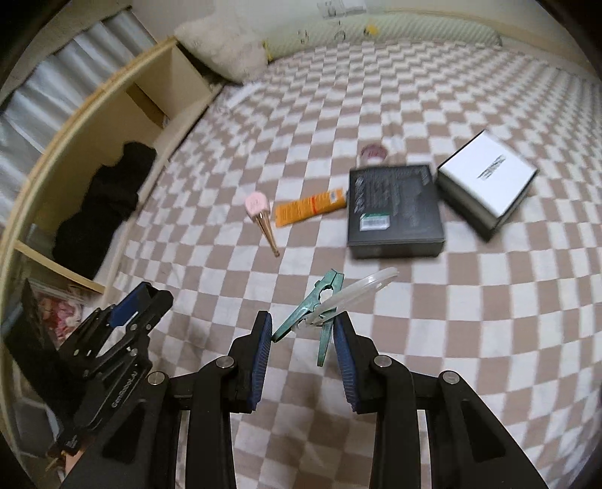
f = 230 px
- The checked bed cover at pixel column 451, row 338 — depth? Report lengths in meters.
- 0.184 meters
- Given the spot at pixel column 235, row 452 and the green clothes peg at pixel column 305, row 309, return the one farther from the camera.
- The spot at pixel column 235, row 452
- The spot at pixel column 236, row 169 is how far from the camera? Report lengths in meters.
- 0.390 meters
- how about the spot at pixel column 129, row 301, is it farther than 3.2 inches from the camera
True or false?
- True
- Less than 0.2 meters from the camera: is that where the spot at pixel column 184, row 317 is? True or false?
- False
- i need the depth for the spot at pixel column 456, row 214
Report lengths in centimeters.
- 23.1 centimeters
